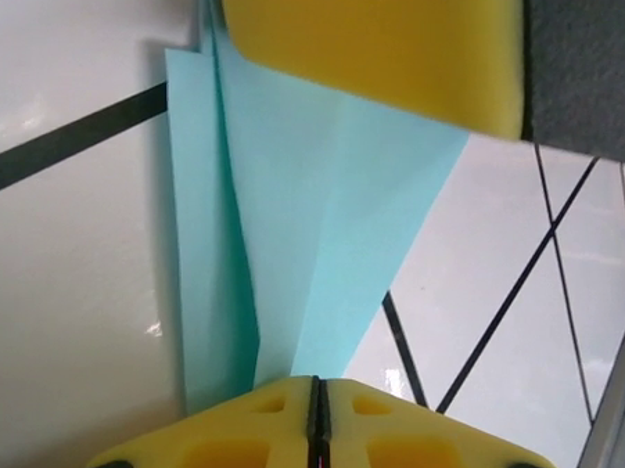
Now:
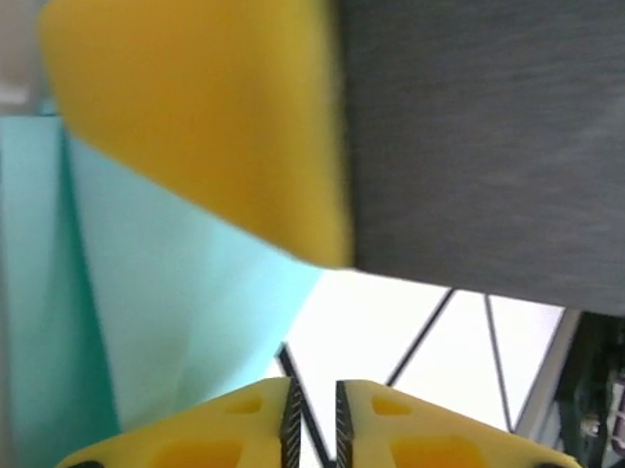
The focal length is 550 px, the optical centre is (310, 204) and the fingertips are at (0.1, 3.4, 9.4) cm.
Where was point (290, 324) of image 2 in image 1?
[395, 272]
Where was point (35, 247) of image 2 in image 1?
[197, 177]
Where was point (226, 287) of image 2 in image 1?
[344, 230]
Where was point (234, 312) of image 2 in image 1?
[350, 254]
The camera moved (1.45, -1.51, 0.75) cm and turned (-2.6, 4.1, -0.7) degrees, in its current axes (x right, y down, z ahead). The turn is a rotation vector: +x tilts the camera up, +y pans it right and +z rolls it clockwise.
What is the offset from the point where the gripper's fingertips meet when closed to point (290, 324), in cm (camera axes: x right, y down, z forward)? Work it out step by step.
In image 1: (395, 272)
Lens distortion: small
Corrected for the turn = (395, 272) rotated by (2.6, -4.1, 0.7) degrees = (354, 247)
Parallax in y = 247 - 324 = -77 px
Pixels from centre = 247 - 204 = 43 px
Depth = (focal length * move down - pixels from centre * move ahead) / parallax = (550 * (-1.51) - 43 * 0.75) / (-77) = (-830.5 - 32.25) / (-77) = -862.75 / (-77) = 11.2 cm
Right of the camera = (x - centre x) * depth / focal length = (290 - 310) * 11.2 / 550 = -0.4 cm
Down from the camera = (y - centre y) * depth / focal length = (324 - 204) * 11.2 / 550 = 2.4 cm
Offset = (right, down, depth) - fingertips = (-0.4, 2.4, 11.2) - (0.1, 3.4, 9.4) = (-0.5, -1.0, 1.8) cm
Is that point where the fingertips would close? no
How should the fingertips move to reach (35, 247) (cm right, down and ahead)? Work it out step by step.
In image 1: (197, 177)
Lens distortion: small
Corrected for the turn = (197, 177) rotated by (2.6, -4.1, 0.7) degrees = (155, 150)
Parallax in x = 155 - 35 = 120 px
Pixels from centre = 155 - 310 = -155 px
Depth = (focal length * move right - pixels from centre * move ahead) / parallax = (550 * 1.45 - (-155) * 0.75) / 120 = (797.5 - (-116.25)) / 120 = 913.75 / 120 = 7.6 cm
Right of the camera = (x - centre x) * depth / focal length = (35 - 310) * 7.6 / 550 = -3.8 cm
Down from the camera = (y - centre y) * depth / focal length = (247 - 204) * 7.6 / 550 = 0.6 cm
Offset = (right, down, depth) - fingertips = (-3.8, 0.6, 7.6) - (0.1, 3.4, 9.4) = (-3.9, -2.8, -1.8) cm
Is that point where the fingertips would close? no
